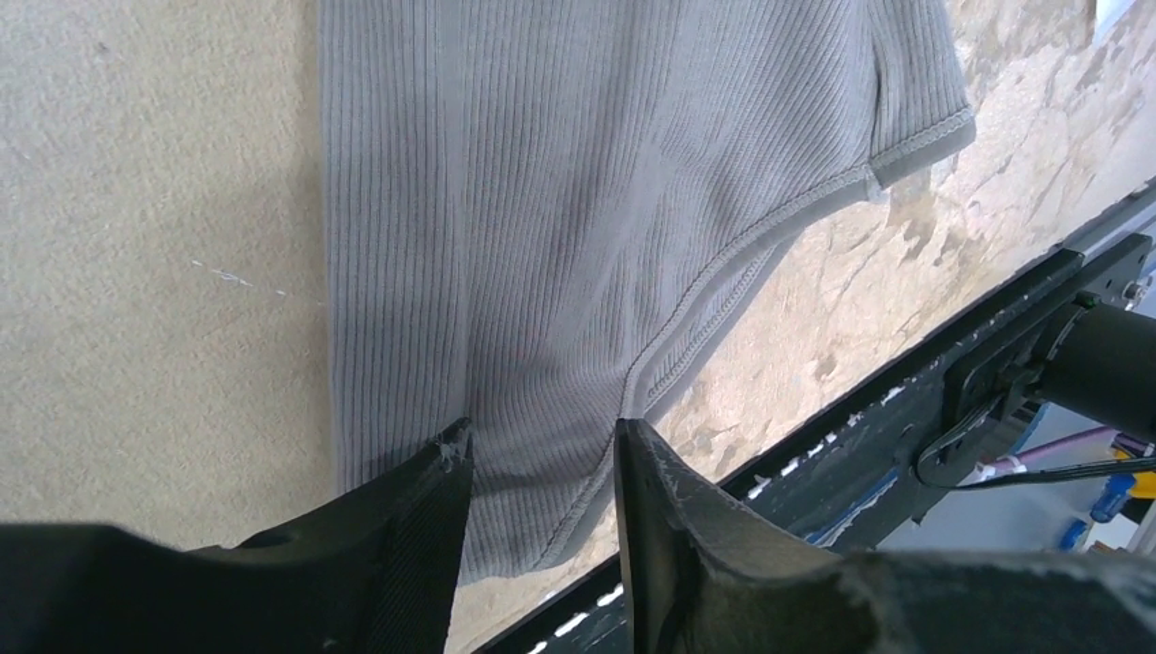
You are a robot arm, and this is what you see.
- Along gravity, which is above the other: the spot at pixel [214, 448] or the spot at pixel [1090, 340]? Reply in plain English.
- The spot at pixel [1090, 340] is higher.
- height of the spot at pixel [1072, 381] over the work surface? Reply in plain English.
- It's 34 mm up.
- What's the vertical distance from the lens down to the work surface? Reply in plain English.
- The camera is at 121 mm.
